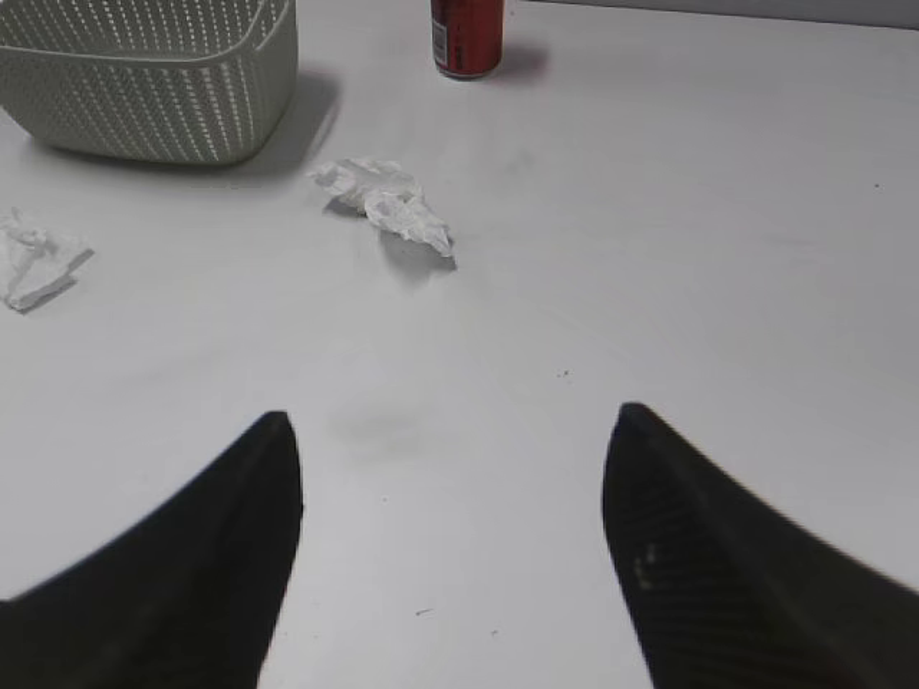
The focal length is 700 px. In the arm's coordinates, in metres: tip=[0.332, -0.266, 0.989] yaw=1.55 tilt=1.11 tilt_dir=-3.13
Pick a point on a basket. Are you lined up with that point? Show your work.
Basket: pixel (138, 79)
Spot straight below the gripper: below the picture
Offset right in the picture ~ -0.188 m
Offset up in the picture ~ 0.320 m
Picture right, in the arm's axes = (cos(yaw), sin(yaw)) = (cos(1.55), sin(1.55)) = (0.021, 1.000)
Picture up, in the arm's axes = (-sin(yaw), cos(yaw)) = (-1.000, 0.021)
Move = offset right * picture right + offset up * picture up = -0.188 * (0.021, 1.000) + 0.320 * (-1.000, 0.021) = (-0.324, -0.181) m
New position = tip + move = (0.332, -0.266) + (-0.324, -0.181) = (0.008, -0.447) m
Length of the move = sqrt((-0.324)**2 + (-0.181)**2) = 0.371 m
Lined up (within 0.02 m)? 0.371 >= 0.02, so no
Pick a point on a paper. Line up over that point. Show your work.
Paper: pixel (375, 187)
Spot straight below the gripper: below the picture
Offset right in the picture ~ -0.060 m
Offset up in the picture ~ 0.310 m
Picture right, in the arm's axes = (cos(yaw), sin(yaw)) = (cos(1.55), sin(1.55)) = (0.021, 1.000)
Picture up, in the arm's axes = (-sin(yaw), cos(yaw)) = (-1.000, 0.021)
Move = offset right * picture right + offset up * picture up = -0.060 * (0.021, 1.000) + 0.310 * (-1.000, 0.021) = (-0.311, -0.053) m
New position = tip + move = (0.332, -0.266) + (-0.311, -0.053) = (0.021, -0.319) m
Length of the move = sqrt((-0.311)**2 + (-0.053)**2) = 0.315 m
Lined up already (within 0.02 m)? 0.315 >= 0.02, so no
